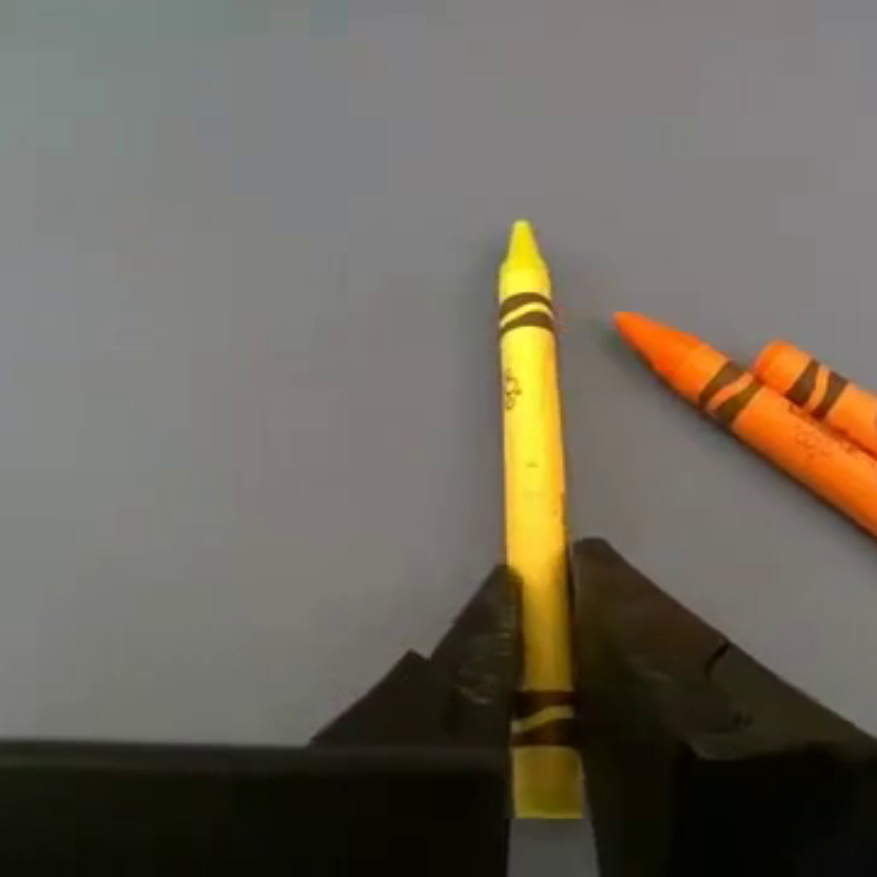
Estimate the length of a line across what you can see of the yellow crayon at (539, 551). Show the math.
Actual span: about 8.0 cm
Endpoints: (530, 227), (547, 816)
Span in the image = sqrt((547 - 530)^2 + (816 - 227)^2) = 589 px
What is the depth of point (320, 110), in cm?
13.6
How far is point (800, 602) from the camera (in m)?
0.098
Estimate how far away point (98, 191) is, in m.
0.130
